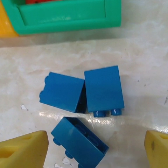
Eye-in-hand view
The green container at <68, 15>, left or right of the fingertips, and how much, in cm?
left 2.9 cm

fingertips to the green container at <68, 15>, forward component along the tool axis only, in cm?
roughly 9.0 cm

